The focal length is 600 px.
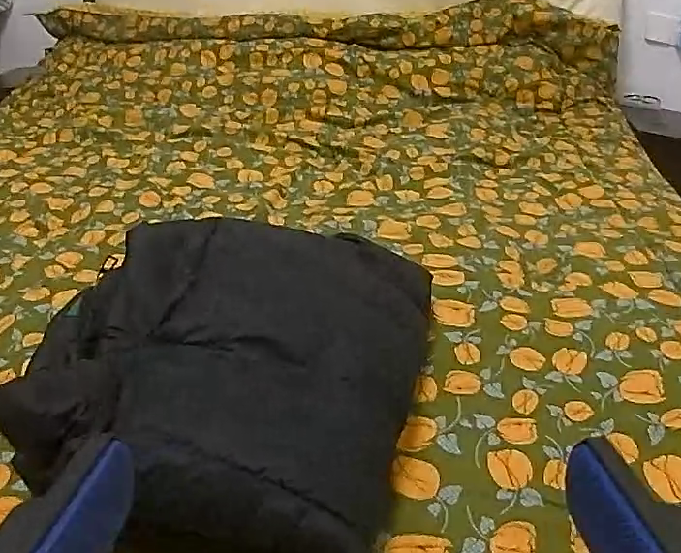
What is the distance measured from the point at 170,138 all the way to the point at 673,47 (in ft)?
4.954

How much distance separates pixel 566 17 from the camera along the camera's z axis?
1.361m

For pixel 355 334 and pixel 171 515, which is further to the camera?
pixel 355 334

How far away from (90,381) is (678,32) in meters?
1.893

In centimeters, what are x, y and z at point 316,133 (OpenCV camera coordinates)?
(-4.9, -29.1, 119.8)

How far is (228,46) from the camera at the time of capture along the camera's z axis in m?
1.423

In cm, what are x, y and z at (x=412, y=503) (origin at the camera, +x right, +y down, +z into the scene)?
(5.2, 16.4, 41.0)

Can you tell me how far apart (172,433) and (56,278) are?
0.435 meters

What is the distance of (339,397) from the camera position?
0.376 meters

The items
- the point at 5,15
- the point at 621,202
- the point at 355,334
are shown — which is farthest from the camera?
the point at 5,15

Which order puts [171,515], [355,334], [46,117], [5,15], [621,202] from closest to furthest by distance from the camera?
[171,515], [355,334], [621,202], [46,117], [5,15]

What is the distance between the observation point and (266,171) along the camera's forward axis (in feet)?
3.331

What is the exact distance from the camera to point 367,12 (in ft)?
4.830

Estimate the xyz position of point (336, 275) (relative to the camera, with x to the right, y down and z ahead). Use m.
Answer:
(-0.003, -0.001, 0.454)

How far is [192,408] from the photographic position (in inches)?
13.11

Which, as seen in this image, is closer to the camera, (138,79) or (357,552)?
(357,552)

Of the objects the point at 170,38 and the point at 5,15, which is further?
the point at 5,15

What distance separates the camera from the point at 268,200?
912 mm

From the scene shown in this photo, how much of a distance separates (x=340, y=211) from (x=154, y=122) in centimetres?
55.7

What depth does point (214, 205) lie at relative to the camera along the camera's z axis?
88.0 cm

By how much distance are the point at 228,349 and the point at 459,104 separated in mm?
1122

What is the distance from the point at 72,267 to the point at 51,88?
0.972m

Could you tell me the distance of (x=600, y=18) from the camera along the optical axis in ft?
4.569
